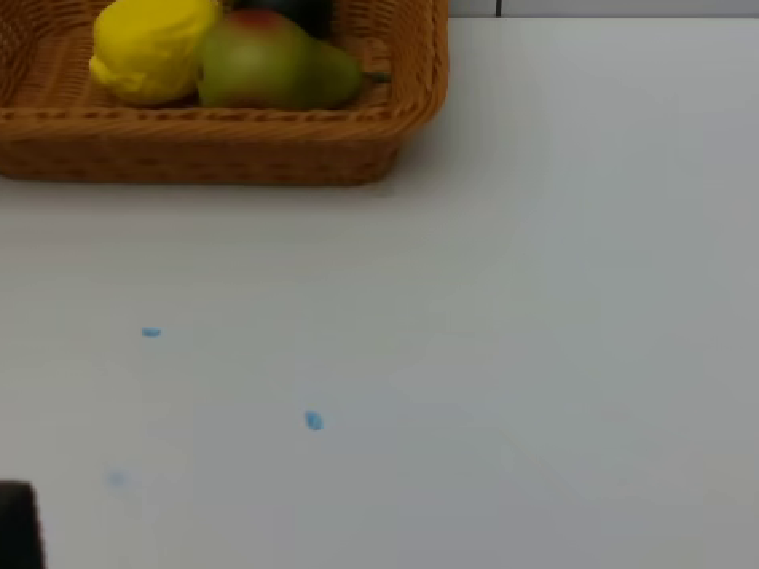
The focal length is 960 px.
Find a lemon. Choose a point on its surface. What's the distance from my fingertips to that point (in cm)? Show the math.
Where the fingertips would meet: at (432, 529), depth: about 12.0 cm
Lemon: at (147, 37), depth: about 53.1 cm
Forward = object depth - fingertip depth = 53.1 - 12.0 = 41.1 cm
Right of the fingertips: about -14.1 cm
Down from the fingertips: about -16.6 cm
Distance = sqrt(forward^2 + right^2 + down^2) = sqrt(41.1^2 + (-14.1)^2 + (-16.6)^2) = 46.5 cm
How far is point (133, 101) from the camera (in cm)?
55.7
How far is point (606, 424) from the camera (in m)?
0.43
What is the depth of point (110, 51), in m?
0.54
